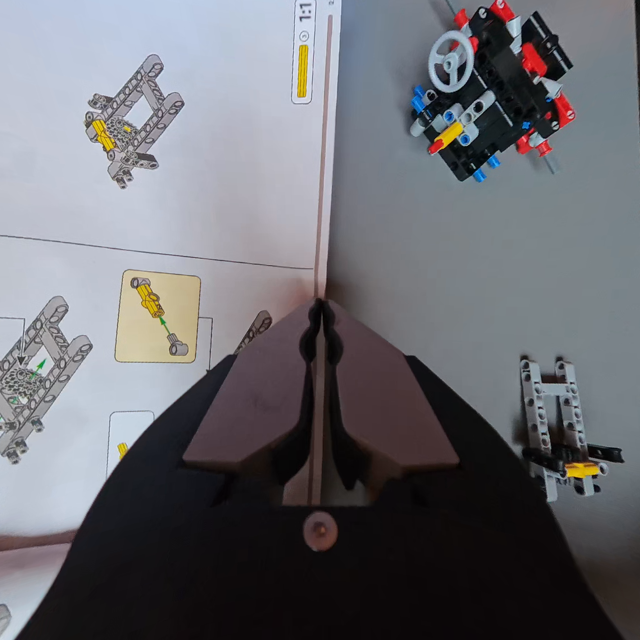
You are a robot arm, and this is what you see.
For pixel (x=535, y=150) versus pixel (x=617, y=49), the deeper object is pixel (x=617, y=49).
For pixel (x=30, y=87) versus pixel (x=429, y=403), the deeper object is pixel (x=30, y=87).
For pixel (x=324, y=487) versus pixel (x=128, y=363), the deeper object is pixel (x=324, y=487).
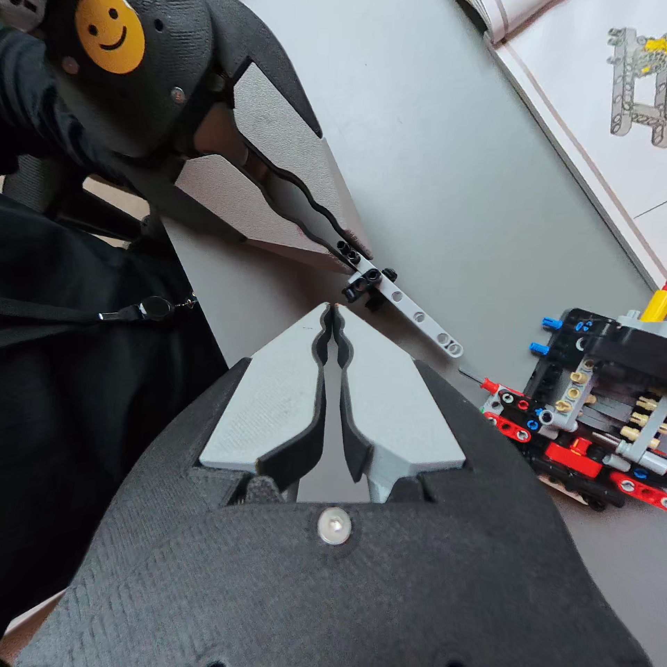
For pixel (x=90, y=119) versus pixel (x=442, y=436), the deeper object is pixel (x=90, y=119).
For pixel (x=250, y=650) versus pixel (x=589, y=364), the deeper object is pixel (x=589, y=364).
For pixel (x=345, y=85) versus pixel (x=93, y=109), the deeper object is pixel (x=345, y=85).
